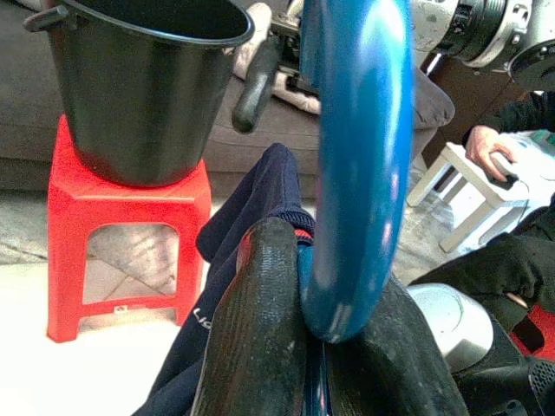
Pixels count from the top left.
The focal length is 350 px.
The distance from the camera to the point at column 119, row 290 is 87 centimeters.
distance from the point at column 119, row 290 to the point at column 107, row 20 is roughly 67 centimeters
Looking at the point at column 107, row 20 and the point at column 153, row 267, the camera sits closer to the point at column 107, row 20.
A string stretched from the point at column 363, row 169 to the point at column 153, row 267 would measure 98 centimeters.
The range from the camera to the point at column 363, row 169 is 5 centimeters.
Comparing how far the point at column 82, row 319 and the point at column 203, row 133 are from the camera, the farther is the point at column 82, row 319.
